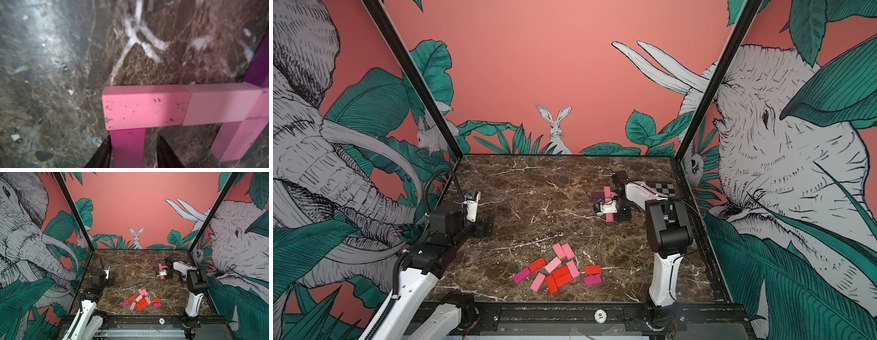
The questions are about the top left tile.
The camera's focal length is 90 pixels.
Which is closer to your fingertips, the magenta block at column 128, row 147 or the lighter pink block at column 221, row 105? the magenta block
